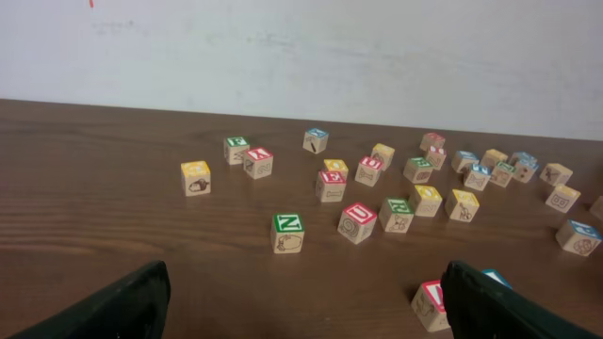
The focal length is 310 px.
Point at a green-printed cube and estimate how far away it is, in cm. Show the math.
Location: (287, 225)
Edges: (287, 213), (287, 252)
Apparent size = 252 - 213 = 39 px
Physical size ≈ 4.0 cm
Depth = focal length × physical size / apparent size = 310 × 4.0 / 39 = 31.8 cm
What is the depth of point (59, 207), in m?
0.33
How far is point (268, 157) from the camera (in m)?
0.42
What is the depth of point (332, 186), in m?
0.39
